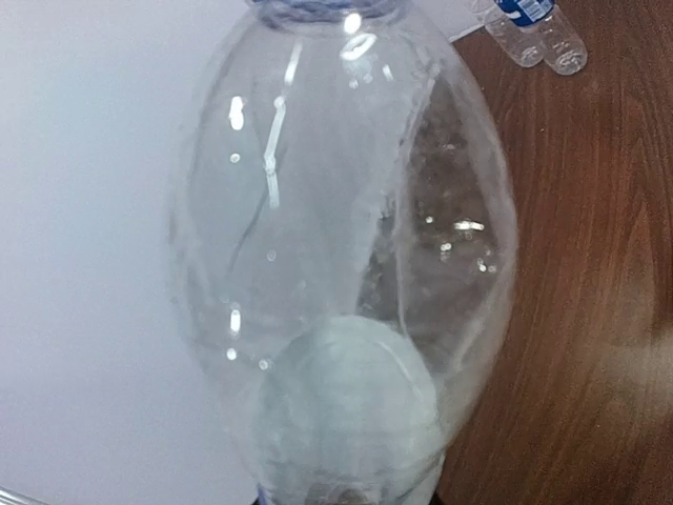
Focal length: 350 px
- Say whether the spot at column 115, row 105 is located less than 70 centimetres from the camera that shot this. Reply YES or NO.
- YES
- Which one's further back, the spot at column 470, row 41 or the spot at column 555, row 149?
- The spot at column 470, row 41 is farther.
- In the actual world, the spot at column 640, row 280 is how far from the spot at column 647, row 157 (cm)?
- About 13.2 centimetres apart.
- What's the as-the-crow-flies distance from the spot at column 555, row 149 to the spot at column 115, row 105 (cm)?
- They're about 61.6 centimetres apart.
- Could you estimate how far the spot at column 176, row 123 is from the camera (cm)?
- Roughly 47.4 centimetres from the viewpoint.
